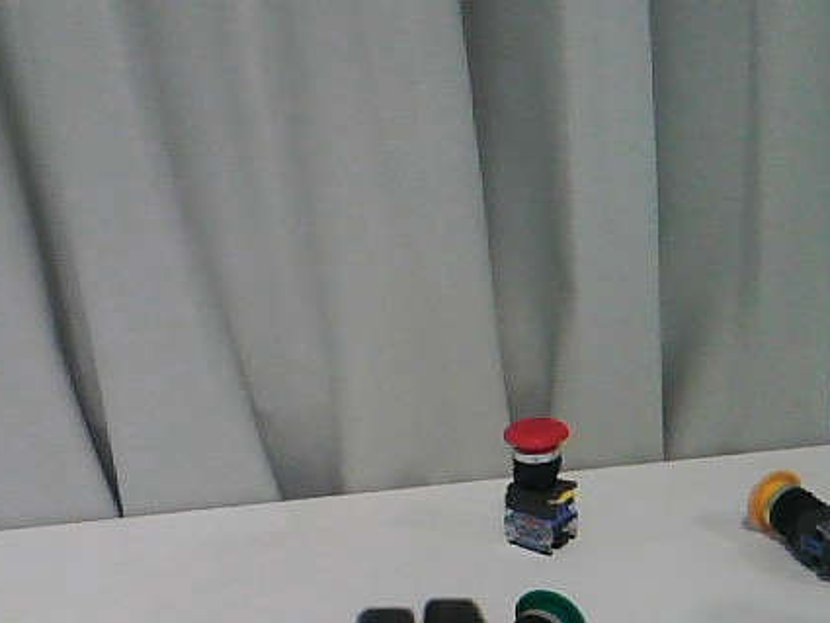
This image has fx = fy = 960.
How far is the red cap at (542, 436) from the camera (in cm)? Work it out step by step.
True size ≈ 3.7 cm
Edges: (504, 436), (567, 436)
Size in pixels = 567 - 504 = 63 px
Depth = focal length × true size / size in pixels = 960 × 3.7 / 63 = 56.4 cm
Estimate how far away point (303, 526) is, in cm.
64.7
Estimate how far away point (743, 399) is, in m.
0.667
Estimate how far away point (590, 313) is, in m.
0.628
